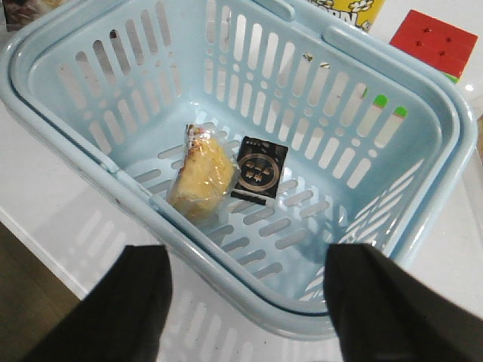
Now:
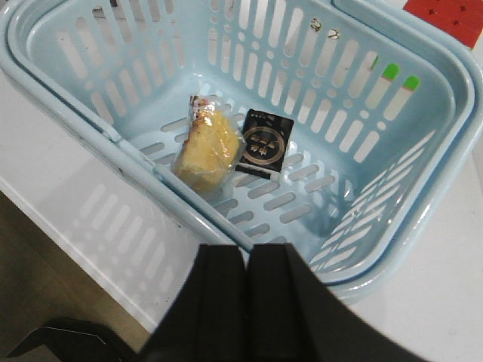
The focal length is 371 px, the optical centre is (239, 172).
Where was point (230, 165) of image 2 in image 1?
[225, 192]
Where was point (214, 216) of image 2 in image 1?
[208, 245]
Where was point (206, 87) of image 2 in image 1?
[202, 115]
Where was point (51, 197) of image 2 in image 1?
[47, 224]
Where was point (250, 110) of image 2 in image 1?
[245, 137]
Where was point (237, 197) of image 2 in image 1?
[232, 224]
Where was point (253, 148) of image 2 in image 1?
[248, 175]
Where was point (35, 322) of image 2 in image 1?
[28, 350]
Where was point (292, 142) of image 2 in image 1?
[286, 168]
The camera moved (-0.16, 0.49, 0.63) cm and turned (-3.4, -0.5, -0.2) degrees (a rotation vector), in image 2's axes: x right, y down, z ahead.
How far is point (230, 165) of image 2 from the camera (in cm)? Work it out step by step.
Same point in image 1: (225, 192)
Lens distortion: small
With the camera's turn undone = (225, 192) rotated by (3.4, 0.5, 0.2) degrees = (228, 170)
Disparity in y = 170 - 165 = 5 px, too small to triangulate
Depth ≈ 35.2 cm
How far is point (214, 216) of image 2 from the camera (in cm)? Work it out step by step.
Same point in image 1: (208, 245)
Lens distortion: small
With the camera's turn undone = (208, 245) rotated by (3.4, 0.5, 0.2) degrees = (211, 222)
Disparity in y = 222 - 216 = 6 px, too small to triangulate
Depth ≈ 20.8 cm
